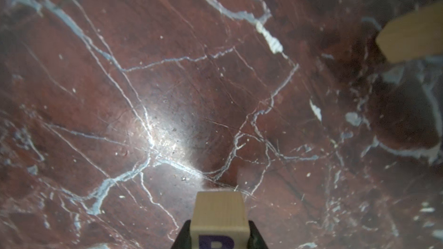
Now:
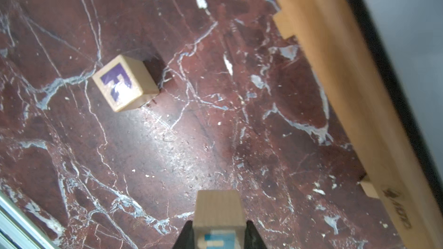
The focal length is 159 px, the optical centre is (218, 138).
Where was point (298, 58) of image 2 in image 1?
[405, 79]
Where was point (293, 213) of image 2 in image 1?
[397, 237]
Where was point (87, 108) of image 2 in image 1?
[148, 200]
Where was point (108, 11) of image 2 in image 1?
[153, 89]
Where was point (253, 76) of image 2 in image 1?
[347, 115]
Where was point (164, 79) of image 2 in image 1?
[236, 147]
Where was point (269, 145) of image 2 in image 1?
[369, 181]
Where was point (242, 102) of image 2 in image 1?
[335, 146]
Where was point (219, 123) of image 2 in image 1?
[309, 174]
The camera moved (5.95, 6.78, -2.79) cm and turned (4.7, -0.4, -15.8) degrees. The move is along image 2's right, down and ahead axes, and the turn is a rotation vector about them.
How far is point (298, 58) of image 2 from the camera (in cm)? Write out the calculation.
Same point in image 1: (405, 79)
Lens distortion: small, but non-square pixels can throw off triangulation
Depth ≈ 13.0 cm
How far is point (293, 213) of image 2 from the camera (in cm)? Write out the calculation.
Same point in image 1: (397, 237)
Lens distortion: small, but non-square pixels can throw off triangulation
Depth ≈ 16.7 cm
